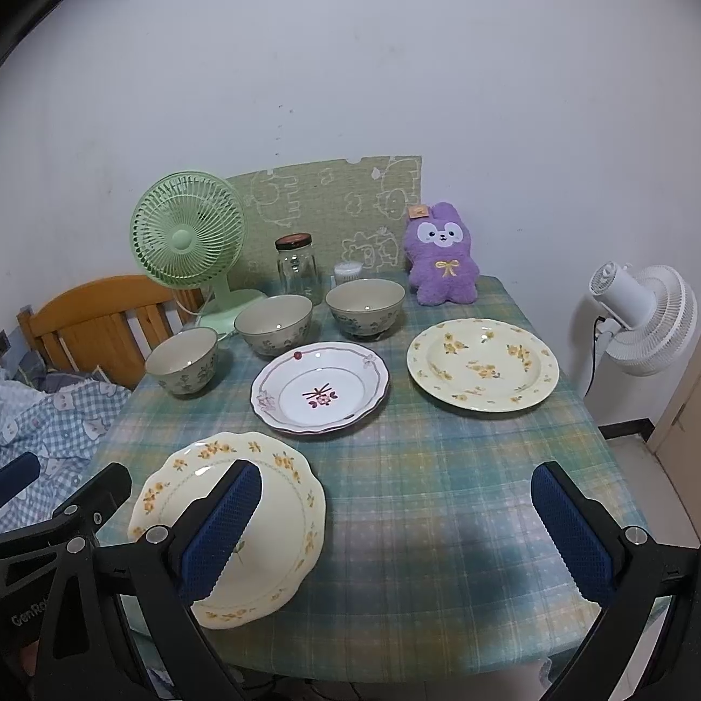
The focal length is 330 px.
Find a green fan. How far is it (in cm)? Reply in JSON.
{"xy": [189, 229], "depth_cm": 42.5}
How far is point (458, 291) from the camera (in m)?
0.617
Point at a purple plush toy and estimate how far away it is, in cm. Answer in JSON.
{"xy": [438, 242], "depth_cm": 60.3}
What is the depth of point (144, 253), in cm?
42.9
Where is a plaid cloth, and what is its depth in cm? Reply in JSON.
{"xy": [438, 575], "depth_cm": 24.6}
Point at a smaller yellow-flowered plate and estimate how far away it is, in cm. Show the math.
Pixel: (473, 363)
Edge pixels: (408, 348), (557, 381)
Span in the image = √((557 - 408)² + (381 - 348)²) = 153 px
Real span ≈ 20.6 cm
Depth = focal length · real span / span in the image = 330 · 20.6 / 153 = 44.4 cm
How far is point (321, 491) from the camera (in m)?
0.278
